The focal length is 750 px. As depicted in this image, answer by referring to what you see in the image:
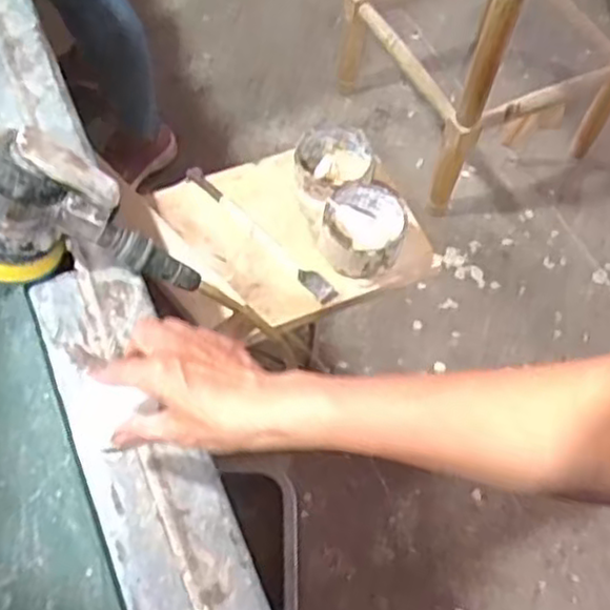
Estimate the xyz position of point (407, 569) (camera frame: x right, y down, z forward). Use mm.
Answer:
(157, 407, 1159)

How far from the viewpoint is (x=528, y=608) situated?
114.5 centimetres

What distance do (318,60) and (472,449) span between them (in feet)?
4.59

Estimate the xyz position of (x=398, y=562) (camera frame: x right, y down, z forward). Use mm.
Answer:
(143, 396, 1162)

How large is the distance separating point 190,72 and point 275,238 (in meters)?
0.94

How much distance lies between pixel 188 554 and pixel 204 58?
131.4 centimetres

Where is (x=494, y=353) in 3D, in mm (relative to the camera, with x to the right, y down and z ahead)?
(337, 87, 1345)

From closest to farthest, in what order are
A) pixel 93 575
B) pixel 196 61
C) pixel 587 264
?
pixel 93 575, pixel 587 264, pixel 196 61

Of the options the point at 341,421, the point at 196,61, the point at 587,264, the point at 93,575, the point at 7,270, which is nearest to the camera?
the point at 341,421

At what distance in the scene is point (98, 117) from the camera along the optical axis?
1390 mm

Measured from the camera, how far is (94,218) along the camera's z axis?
1.902ft

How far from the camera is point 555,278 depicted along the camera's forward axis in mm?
1423

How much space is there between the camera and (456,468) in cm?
41.1

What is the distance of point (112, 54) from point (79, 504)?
39.23 inches

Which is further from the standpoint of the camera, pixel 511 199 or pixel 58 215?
pixel 511 199

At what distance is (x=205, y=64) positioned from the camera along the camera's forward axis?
1.61m

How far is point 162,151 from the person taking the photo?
1.46 m

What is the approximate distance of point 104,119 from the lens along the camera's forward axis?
4.575ft

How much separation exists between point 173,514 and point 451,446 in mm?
217

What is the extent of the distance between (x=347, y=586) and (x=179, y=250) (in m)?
0.65

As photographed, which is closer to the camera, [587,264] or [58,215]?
[58,215]

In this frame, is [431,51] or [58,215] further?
[431,51]

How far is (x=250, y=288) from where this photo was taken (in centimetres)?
74.1
